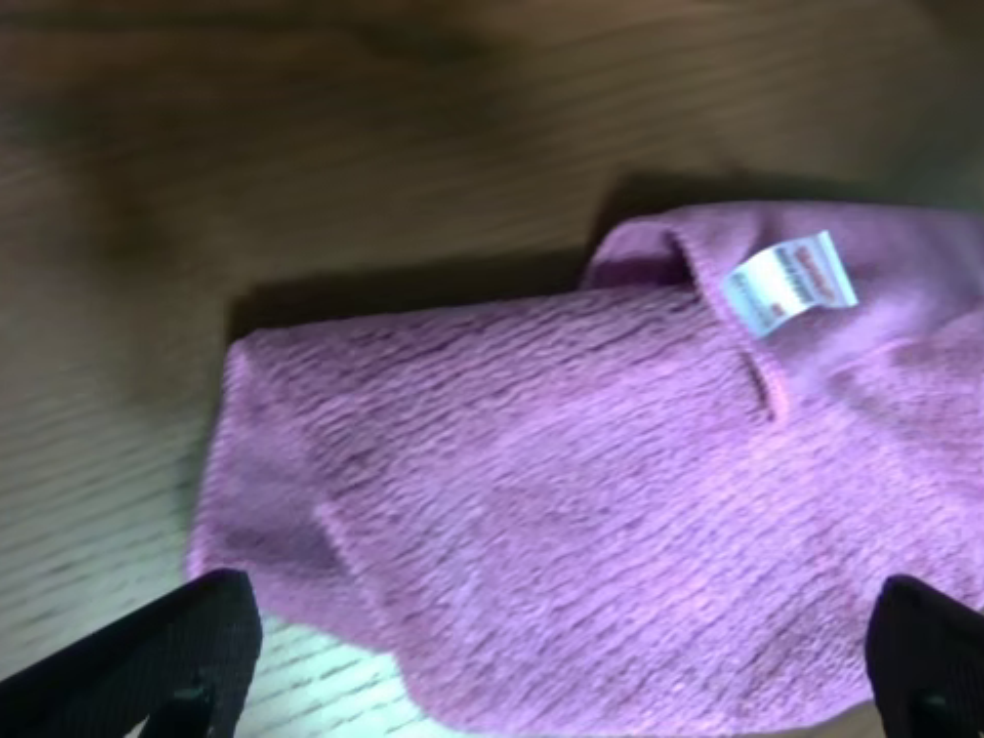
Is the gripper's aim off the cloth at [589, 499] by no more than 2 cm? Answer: No.
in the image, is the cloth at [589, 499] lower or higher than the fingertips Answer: Higher.
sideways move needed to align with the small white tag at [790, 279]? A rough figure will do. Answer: Right by 6 cm.
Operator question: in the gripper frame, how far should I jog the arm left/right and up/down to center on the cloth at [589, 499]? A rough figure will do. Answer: Right by 1 cm and down by 4 cm.
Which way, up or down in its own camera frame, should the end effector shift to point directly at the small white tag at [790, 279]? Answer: Up.
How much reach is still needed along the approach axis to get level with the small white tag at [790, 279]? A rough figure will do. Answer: 10 cm.
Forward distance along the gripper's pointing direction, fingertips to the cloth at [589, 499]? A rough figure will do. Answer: 7 cm.
